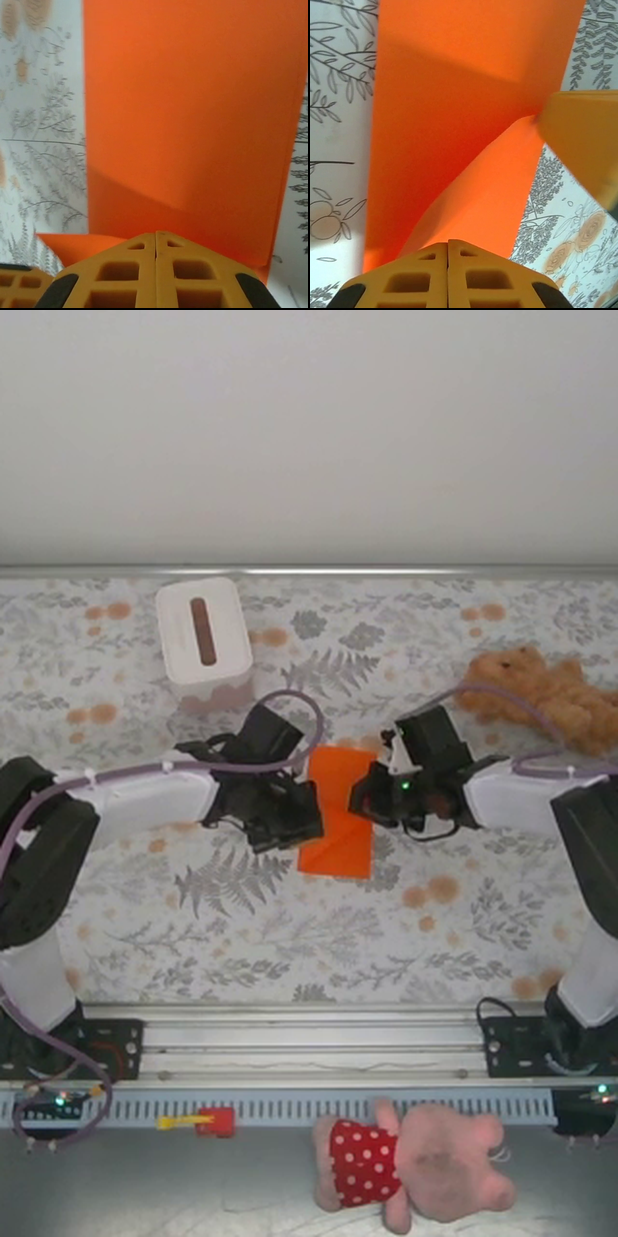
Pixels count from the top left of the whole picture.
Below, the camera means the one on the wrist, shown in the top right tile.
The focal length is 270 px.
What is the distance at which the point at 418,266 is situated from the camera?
0.07 metres

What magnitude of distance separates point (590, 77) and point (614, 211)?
9.1cm

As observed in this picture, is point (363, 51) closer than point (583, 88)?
Yes

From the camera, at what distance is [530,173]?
14.6 centimetres

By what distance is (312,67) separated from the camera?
7.1 cm

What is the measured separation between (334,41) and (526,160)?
0.10 meters

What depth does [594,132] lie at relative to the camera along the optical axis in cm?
8.7

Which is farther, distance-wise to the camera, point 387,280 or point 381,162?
point 381,162

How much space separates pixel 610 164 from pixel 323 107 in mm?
88

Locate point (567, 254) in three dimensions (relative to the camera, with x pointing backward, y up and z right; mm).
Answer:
(-222, -82, 84)

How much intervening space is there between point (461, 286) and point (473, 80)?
0.07m

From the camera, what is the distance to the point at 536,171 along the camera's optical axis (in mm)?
153

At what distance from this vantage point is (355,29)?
0.07 m

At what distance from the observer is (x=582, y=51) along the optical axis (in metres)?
0.14

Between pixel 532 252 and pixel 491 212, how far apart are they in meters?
0.07

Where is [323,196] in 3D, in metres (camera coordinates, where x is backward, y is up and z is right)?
(-0.085, -0.014, -0.047)

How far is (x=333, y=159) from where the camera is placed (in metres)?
0.08

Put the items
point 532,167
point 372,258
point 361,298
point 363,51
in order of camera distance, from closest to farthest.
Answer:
1. point 361,298
2. point 363,51
3. point 372,258
4. point 532,167

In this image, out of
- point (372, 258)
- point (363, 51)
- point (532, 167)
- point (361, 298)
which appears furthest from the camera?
point (532, 167)

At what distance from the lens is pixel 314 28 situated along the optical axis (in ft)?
0.22

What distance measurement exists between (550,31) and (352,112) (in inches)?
3.60

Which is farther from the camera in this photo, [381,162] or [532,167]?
[532,167]

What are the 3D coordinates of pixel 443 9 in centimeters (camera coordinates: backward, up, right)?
(-8.7, 4.7, -0.7)
